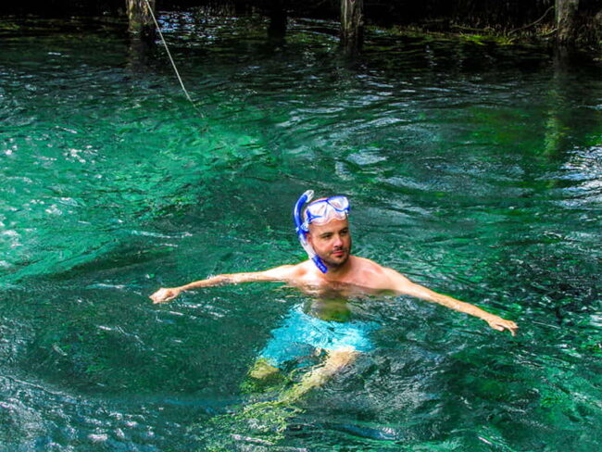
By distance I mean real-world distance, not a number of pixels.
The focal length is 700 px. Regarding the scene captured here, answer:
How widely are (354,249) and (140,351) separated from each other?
95.6 inches

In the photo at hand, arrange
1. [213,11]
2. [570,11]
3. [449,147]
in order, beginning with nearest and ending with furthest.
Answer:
1. [449,147]
2. [570,11]
3. [213,11]

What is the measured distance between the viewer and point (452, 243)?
6.57m

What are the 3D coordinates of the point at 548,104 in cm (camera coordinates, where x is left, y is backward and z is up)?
(-407, -1148, 200)

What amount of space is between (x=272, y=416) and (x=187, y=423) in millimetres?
486

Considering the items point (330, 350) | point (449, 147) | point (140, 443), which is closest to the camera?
point (140, 443)

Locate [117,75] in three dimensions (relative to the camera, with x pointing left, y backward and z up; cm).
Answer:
(341, -1297, 279)

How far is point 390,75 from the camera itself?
1373 centimetres

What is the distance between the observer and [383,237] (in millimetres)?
6672

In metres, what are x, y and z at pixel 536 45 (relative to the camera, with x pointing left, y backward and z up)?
(-5.72, -16.98, 4.37)

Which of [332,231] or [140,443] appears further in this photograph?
[332,231]

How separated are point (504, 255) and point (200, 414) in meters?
3.40

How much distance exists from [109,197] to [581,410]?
535cm

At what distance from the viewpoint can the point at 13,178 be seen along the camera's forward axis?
7996mm

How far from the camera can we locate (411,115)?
10898mm

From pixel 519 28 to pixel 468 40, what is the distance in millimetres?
1279

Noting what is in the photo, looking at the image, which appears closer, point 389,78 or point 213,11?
point 389,78

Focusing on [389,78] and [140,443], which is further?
[389,78]

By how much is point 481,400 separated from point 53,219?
4.69 m

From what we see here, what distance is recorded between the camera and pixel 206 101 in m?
11.5

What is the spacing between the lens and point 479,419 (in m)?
4.00

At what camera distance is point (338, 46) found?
16.7 metres

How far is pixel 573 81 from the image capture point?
13.0 meters
